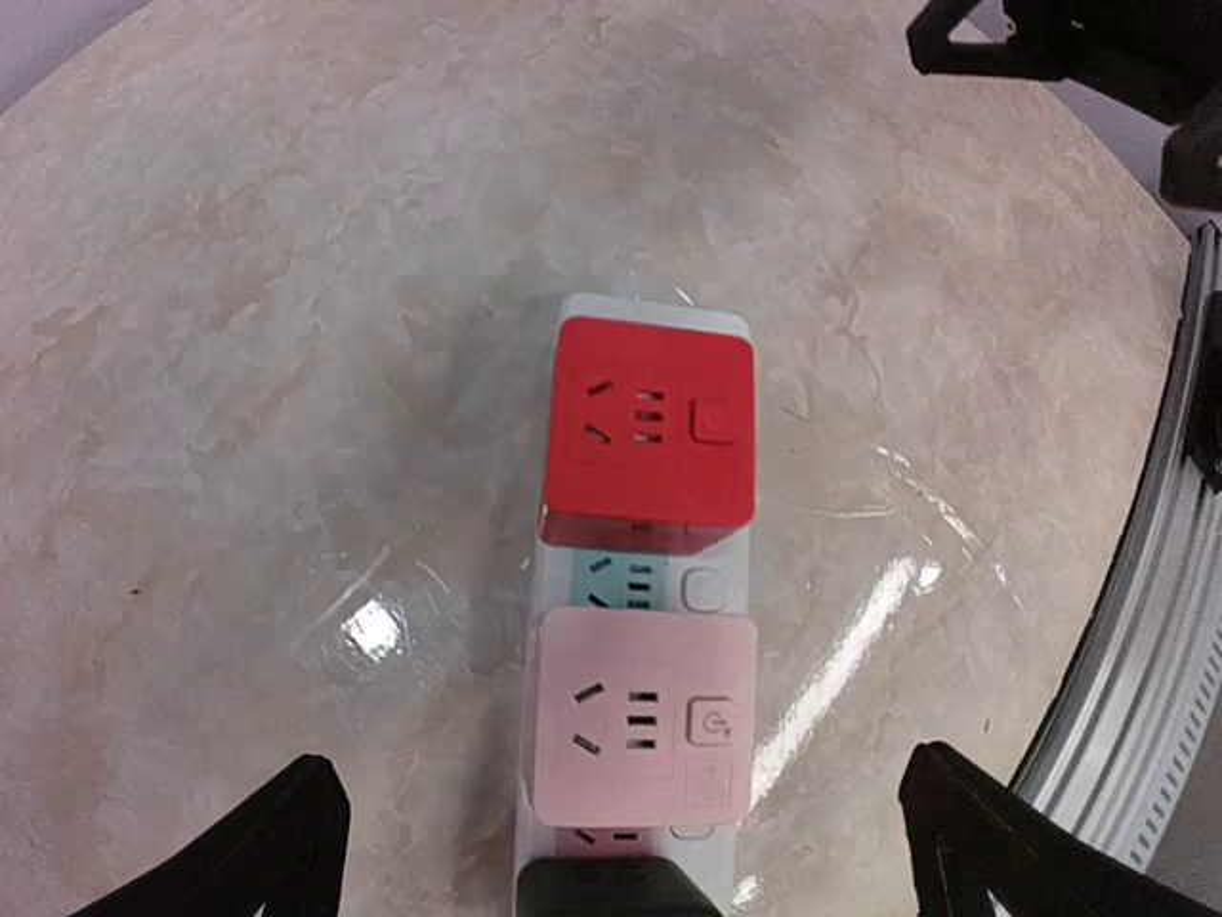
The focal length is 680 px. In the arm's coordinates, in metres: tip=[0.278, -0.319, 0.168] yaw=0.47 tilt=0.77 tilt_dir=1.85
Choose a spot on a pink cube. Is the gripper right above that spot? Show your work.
Pink cube: at (640, 717)
Going straight down, the gripper lands at: (569, 742)
Error right in the picture: about 0.018 m
Error up in the picture: about 0.007 m
Picture right, in the arm's axes = (cos(yaw), sin(yaw)) = (cos(0.47), sin(0.47)) = (0.892, 0.453)
Picture up, in the arm's axes = (-sin(yaw), cos(yaw)) = (-0.453, 0.892)
Move = error right * picture right + error up * picture up = 0.018 * (0.892, 0.453) + 0.007 * (-0.453, 0.892) = (0.013, 0.014) m
New position = tip + move = (0.278, -0.319) + (0.013, 0.014) = (0.291, -0.305) m
Length of the move = sqrt(0.013^2 + 0.014^2) = 0.019 m
Lined up (within 0.02 m)? 0.019 < 0.02, so yes
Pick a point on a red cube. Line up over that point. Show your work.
Red cube: at (650, 446)
Going straight down, the gripper lands at: (569, 742)
Error right in the picture: about 0.022 m
Error up in the picture: about 0.079 m
Picture right, in the arm's axes = (cos(yaw), sin(yaw)) = (cos(0.47), sin(0.47)) = (0.892, 0.453)
Picture up, in the arm's axes = (-sin(yaw), cos(yaw)) = (-0.453, 0.892)
Move = error right * picture right + error up * picture up = 0.022 * (0.892, 0.453) + 0.079 * (-0.453, 0.892) = (-0.016, 0.080) m
New position = tip + move = (0.278, -0.319) + (-0.016, 0.080) = (0.262, -0.239) m
Length of the move = sqrt((-0.016)^2 + 0.080^2) = 0.082 m
Lined up to begin with (within 0.02 m)? 0.082 >= 0.02, so no
